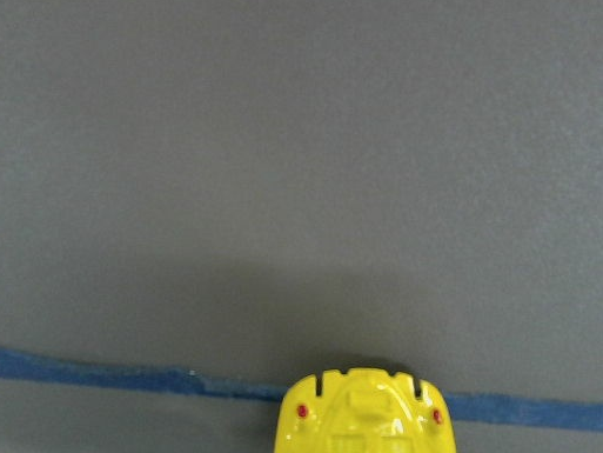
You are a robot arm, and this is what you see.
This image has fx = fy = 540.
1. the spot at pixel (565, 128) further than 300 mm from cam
No
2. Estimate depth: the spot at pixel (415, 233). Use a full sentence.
The spot at pixel (415, 233) is at a depth of 13.1 cm.
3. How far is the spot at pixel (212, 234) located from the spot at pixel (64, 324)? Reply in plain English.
Straight-line distance, the spot at pixel (212, 234) to the spot at pixel (64, 324): 4.6 cm.
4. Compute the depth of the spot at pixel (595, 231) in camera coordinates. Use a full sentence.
Measured from the camera, the spot at pixel (595, 231) is 13.0 cm away.
